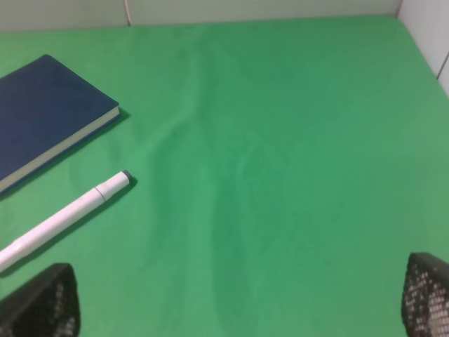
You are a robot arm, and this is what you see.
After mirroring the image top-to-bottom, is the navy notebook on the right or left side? left
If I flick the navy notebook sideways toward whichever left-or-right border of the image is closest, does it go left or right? left
